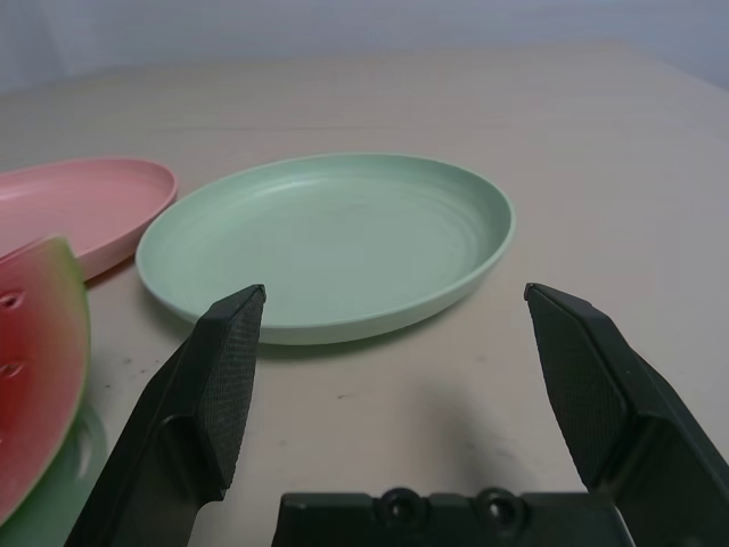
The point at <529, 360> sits 17.7cm from the camera.
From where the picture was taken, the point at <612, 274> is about 22.0cm away.
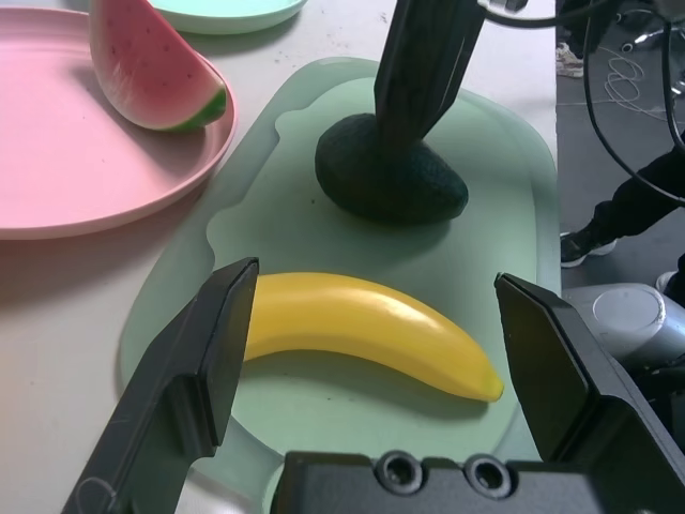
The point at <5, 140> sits 23.7cm from the camera.
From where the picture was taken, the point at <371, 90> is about 34.0cm away.
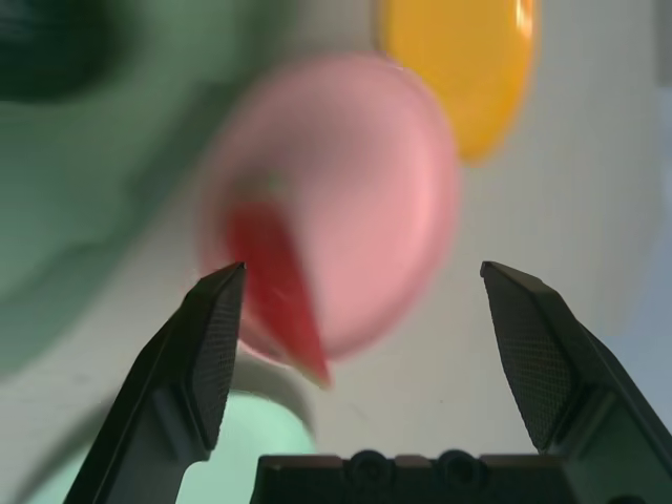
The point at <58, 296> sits 19.2cm from the camera.
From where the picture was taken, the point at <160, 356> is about 8.4cm away.
